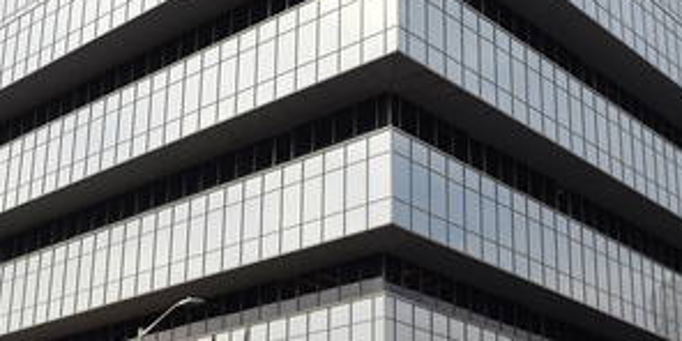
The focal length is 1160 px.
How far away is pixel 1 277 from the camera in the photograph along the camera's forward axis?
76947 mm

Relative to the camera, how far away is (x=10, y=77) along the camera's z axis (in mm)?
77931

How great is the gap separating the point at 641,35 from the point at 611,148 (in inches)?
335

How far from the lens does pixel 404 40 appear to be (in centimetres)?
5622

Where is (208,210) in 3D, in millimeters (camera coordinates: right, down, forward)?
(-7269, 2222, 64096)

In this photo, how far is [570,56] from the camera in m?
72.8

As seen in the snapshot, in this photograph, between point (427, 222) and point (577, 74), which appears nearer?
point (427, 222)

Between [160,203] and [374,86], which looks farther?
[160,203]

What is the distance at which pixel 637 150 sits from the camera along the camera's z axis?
72.6 meters

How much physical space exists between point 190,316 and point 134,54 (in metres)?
18.1

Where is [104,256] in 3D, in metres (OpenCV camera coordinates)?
(-14.10, 5.17, 69.68)

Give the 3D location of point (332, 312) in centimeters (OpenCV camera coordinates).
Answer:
(-39, 697, 5705)

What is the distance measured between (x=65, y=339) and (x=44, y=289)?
3960 mm

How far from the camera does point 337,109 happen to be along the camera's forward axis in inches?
2423

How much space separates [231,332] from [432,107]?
1593cm

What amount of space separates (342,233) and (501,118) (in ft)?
38.7

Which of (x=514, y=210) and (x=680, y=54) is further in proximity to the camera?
(x=680, y=54)

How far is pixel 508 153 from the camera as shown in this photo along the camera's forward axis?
2614 inches

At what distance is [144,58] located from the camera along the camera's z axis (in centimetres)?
7365

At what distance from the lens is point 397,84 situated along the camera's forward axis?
5879 cm

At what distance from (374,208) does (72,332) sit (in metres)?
27.7
